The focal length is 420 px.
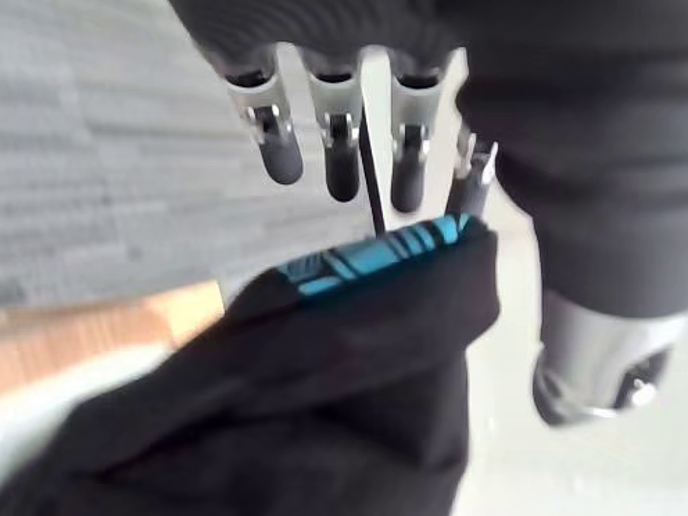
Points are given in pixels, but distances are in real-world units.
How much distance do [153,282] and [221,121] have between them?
0.455m

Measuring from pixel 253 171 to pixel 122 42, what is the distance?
1.418 feet

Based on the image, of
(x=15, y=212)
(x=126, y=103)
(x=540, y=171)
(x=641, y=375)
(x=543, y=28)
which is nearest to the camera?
(x=543, y=28)

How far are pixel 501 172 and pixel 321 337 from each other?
6.2cm

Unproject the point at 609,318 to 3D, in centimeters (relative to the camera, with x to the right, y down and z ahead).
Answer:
(8.1, 1.8, 12.1)

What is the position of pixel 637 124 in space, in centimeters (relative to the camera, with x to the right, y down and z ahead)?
(4.7, -2.2, 6.3)

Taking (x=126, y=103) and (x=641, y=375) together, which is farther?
(x=126, y=103)

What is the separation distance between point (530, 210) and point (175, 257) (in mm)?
964

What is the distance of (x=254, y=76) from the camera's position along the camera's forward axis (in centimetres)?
13.9

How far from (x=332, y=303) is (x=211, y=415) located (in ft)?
0.131

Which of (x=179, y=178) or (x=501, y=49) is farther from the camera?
(x=179, y=178)

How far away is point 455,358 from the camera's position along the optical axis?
0.347ft

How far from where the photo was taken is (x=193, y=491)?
101mm

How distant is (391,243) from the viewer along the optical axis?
10.5 cm

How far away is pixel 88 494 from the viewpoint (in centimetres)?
10.3

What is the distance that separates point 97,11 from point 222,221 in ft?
1.590

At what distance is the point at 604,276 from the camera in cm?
10.8

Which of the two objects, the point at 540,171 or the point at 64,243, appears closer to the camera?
the point at 540,171

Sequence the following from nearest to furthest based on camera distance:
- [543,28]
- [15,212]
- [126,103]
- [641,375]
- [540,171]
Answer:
[543,28]
[540,171]
[641,375]
[15,212]
[126,103]

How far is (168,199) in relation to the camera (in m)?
0.959

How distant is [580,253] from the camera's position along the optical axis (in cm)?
10.5

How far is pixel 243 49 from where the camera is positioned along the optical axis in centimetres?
11.5

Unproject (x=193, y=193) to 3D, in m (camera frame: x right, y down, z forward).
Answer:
(-0.350, -0.152, 1.022)
